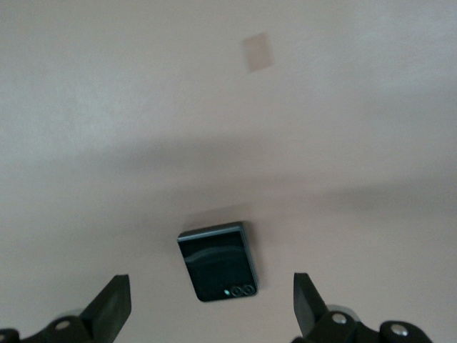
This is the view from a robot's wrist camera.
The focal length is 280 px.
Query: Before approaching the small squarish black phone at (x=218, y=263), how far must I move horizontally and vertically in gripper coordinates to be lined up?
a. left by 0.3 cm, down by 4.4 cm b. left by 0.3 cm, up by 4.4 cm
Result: a
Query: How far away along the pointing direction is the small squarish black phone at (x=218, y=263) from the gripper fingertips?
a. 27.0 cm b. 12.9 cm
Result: b
